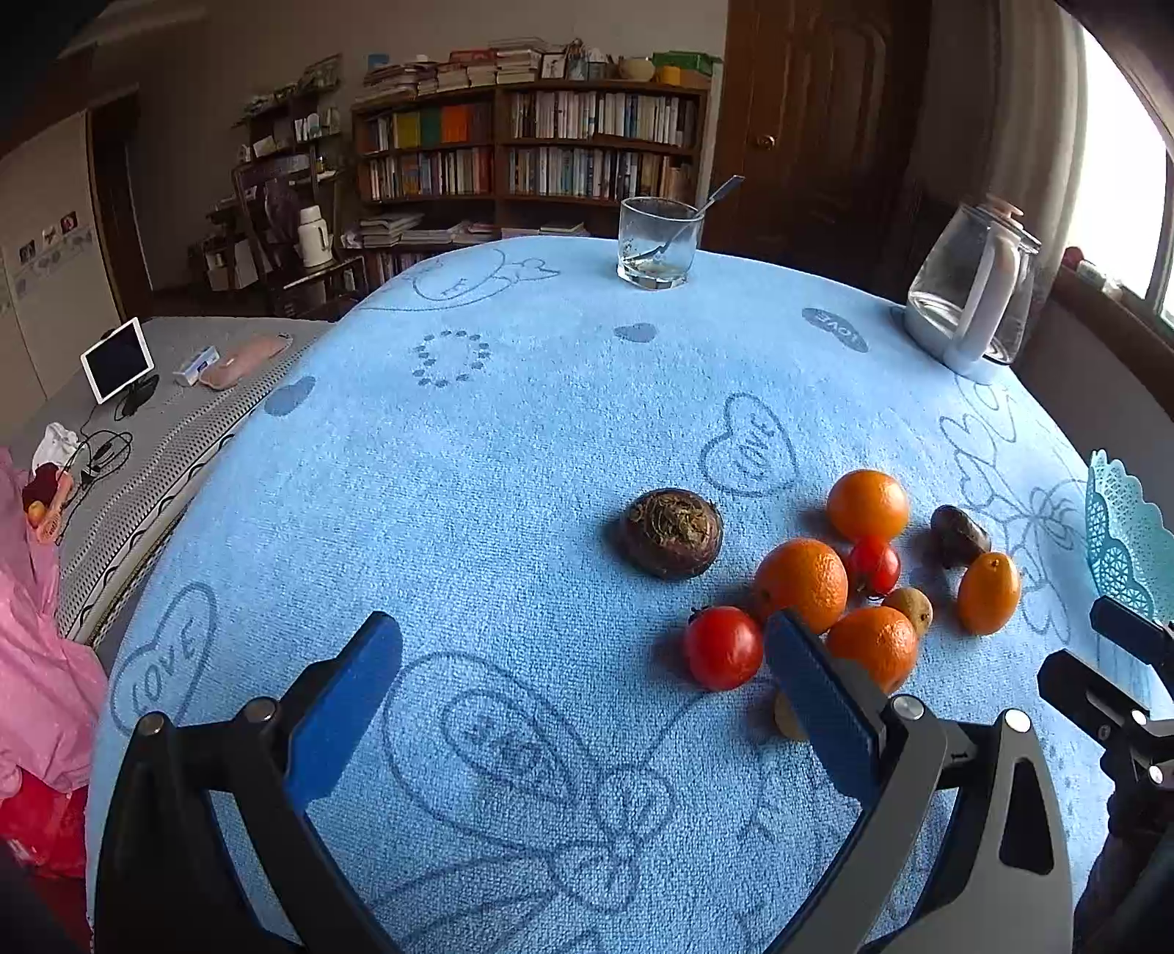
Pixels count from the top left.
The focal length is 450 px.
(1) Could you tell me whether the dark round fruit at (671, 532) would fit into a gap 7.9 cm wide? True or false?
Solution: true
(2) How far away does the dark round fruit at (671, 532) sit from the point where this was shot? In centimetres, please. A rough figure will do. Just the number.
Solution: 17
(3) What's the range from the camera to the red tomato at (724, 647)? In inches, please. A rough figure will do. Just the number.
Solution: 5
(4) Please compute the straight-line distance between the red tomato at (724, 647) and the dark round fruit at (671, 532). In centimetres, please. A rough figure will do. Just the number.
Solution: 5
